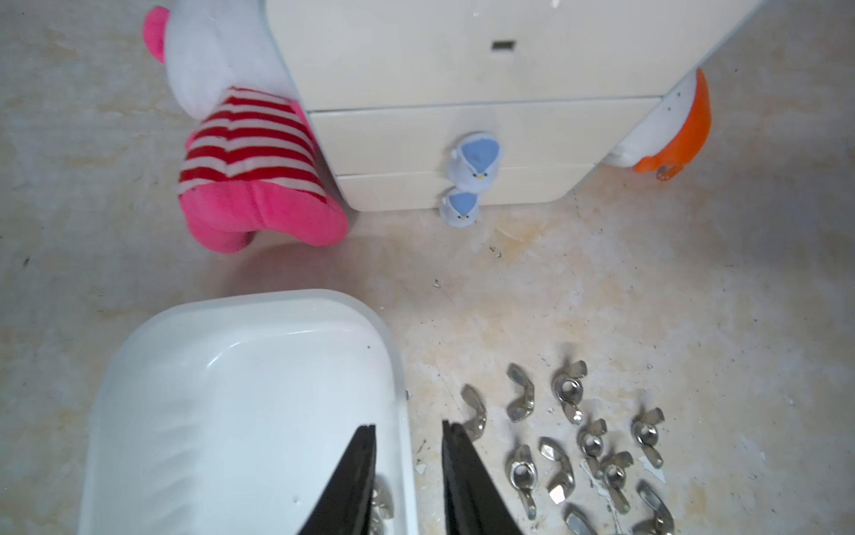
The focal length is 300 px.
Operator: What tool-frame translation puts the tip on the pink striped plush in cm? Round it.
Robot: left: 10 centimetres, up: 5 centimetres and forward: 11 centimetres
